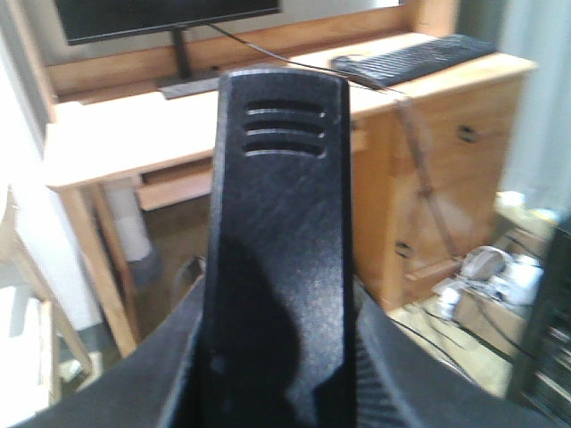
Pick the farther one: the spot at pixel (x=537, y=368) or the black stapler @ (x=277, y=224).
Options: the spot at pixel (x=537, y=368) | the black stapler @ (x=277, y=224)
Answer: the spot at pixel (x=537, y=368)
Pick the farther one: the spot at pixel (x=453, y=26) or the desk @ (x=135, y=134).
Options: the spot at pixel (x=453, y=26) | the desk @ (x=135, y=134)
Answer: the spot at pixel (x=453, y=26)
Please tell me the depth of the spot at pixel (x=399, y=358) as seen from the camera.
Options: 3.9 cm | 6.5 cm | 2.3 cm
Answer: 6.5 cm
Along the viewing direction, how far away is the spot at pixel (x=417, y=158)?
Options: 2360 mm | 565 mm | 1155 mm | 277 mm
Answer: 1155 mm
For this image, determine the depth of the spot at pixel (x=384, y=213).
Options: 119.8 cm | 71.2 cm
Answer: 119.8 cm
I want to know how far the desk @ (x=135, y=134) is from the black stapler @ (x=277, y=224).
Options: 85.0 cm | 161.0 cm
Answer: 85.0 cm
